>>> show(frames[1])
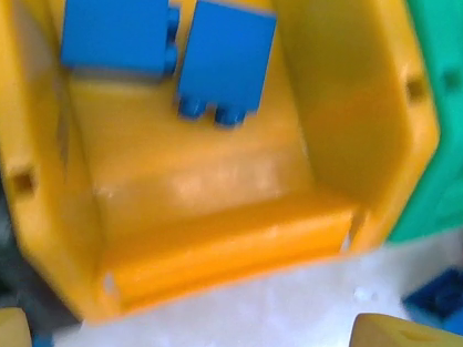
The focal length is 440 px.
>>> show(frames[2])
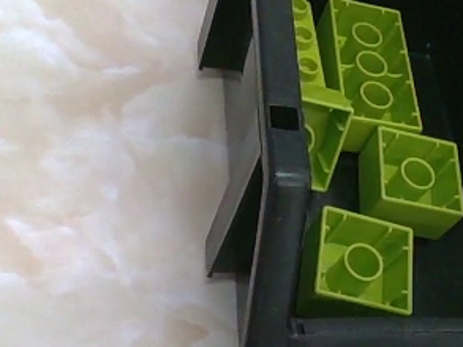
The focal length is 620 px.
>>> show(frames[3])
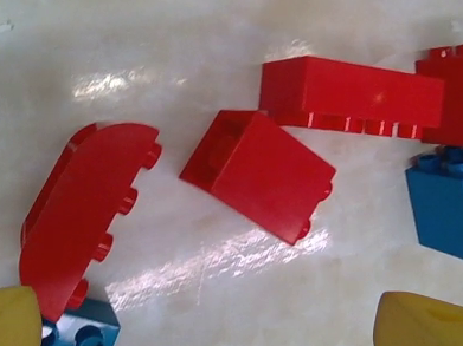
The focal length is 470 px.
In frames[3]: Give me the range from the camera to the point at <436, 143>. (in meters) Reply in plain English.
That's 0.224 meters.
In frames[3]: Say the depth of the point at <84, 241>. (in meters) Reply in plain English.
Close to 0.134 meters.
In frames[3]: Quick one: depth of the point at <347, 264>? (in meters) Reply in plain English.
Approximately 0.213 meters.
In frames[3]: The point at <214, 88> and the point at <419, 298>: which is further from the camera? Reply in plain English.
The point at <214, 88> is more distant.
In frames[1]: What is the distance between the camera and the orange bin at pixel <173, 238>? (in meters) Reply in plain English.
About 0.168 meters.
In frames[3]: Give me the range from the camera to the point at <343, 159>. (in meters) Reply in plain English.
That's 0.205 meters.
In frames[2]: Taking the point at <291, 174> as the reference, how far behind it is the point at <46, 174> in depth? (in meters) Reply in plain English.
It's 0.077 meters deeper.
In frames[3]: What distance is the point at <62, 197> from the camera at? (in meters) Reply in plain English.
Somewhere near 0.130 meters.
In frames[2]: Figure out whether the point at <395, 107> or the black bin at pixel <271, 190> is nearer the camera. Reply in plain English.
The black bin at pixel <271, 190>, I think.
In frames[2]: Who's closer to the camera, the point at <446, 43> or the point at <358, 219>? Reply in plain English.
the point at <358, 219>
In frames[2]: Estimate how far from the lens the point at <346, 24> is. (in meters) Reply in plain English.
Approximately 0.260 meters.
